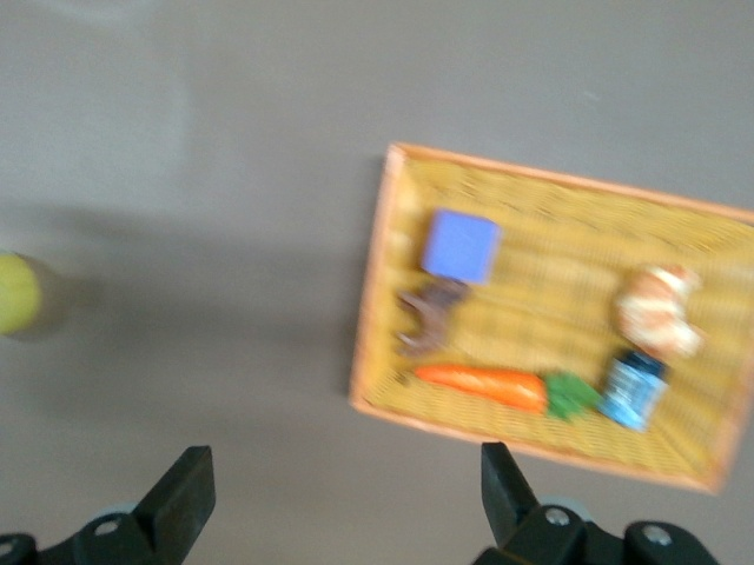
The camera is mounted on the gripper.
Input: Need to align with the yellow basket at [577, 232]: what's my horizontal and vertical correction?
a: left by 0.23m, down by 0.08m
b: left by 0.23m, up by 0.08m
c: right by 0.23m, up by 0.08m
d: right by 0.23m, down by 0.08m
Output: c
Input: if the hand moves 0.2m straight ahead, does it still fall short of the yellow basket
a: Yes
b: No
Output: a
